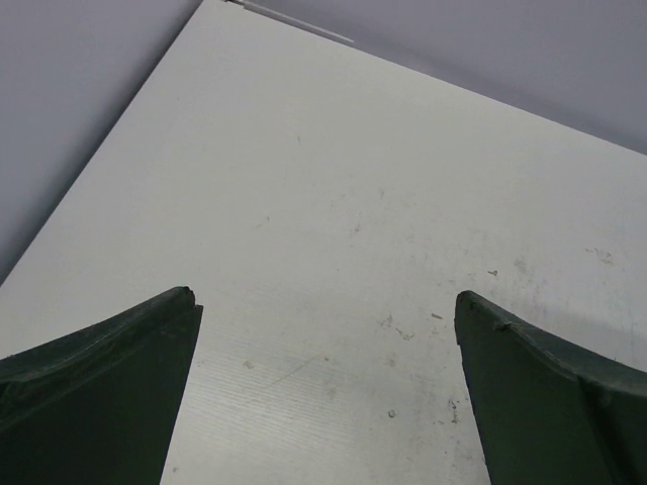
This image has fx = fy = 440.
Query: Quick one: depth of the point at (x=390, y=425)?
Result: 388 mm
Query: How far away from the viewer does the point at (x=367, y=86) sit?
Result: 587 mm
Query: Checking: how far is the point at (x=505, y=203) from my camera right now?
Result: 531 mm
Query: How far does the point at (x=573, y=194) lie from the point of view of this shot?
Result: 557 mm
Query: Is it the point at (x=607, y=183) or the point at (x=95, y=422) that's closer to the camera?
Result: the point at (x=95, y=422)
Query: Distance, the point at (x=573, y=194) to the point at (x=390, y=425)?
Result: 389 mm
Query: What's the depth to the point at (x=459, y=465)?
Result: 380 mm
